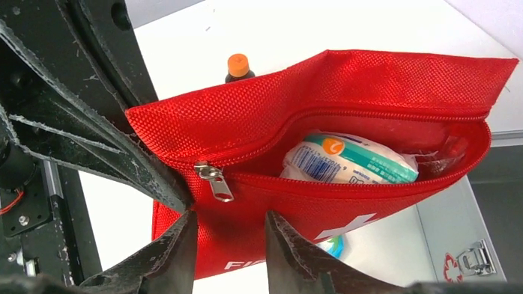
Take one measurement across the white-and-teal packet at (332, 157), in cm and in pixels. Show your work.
Physical size ≈ 5.8 cm
Opposite edges: (285, 155), (414, 163)
Size in the image = sqrt((414 - 285)^2 + (163 - 155)^2) = 129 px
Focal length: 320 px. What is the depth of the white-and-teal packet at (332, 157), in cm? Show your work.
Distance = focal length * physical size / size in the image = 320 * 5.8 / 129 = 14.4 cm
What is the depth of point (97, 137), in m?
0.128
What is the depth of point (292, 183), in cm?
12.6
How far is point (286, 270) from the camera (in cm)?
8.8
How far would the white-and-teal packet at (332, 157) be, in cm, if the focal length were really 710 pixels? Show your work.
Distance = focal length * physical size / size in the image = 710 * 5.8 / 129 = 31.9 cm
